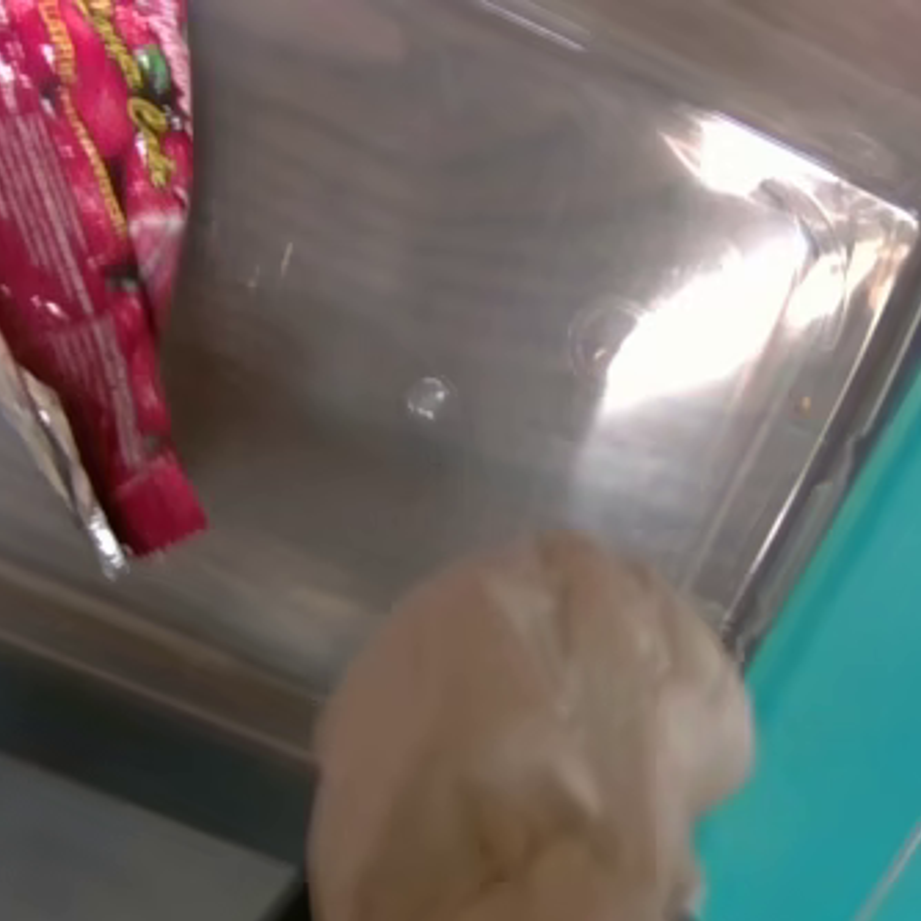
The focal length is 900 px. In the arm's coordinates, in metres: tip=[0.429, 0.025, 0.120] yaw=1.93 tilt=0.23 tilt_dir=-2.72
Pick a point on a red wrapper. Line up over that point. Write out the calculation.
Red wrapper: pixel (23, 95)
Where the gripper would land: (485, 527)
Error right in the picture ≈ -0.089 m
Error up in the picture ≈ 0.091 m
Picture right, in the arm's axes = (cos(yaw), sin(yaw)) = (cos(1.93), sin(1.93)) = (-0.352, 0.936)
Picture up, in the arm's axes = (-sin(yaw), cos(yaw)) = (-0.936, -0.352)
Move = error right × picture right + error up × picture up = -0.089 × (-0.352, 0.936) + 0.091 × (-0.936, -0.352) = (-0.054, -0.115) m
Target = tip + move = (0.429, 0.025) + (-0.054, -0.115) = (0.375, -0.090) m
Distance to move = √((-0.054)² + (-0.115)²) = 0.127 m
Lined up already (within 0.02 m)? 0.127 ≥ 0.02, so no
